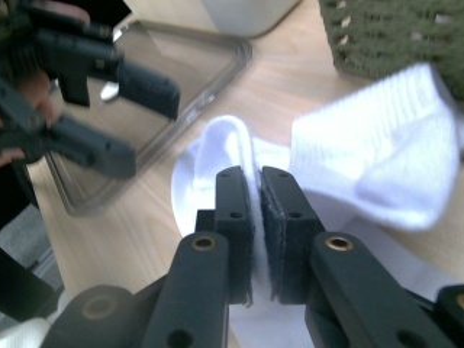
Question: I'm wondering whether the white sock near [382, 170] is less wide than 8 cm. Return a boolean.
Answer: True

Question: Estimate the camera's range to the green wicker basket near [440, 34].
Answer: 13.8 cm.

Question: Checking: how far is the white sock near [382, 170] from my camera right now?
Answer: 11.3 cm.

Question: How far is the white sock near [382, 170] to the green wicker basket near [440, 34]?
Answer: 7.6 cm.

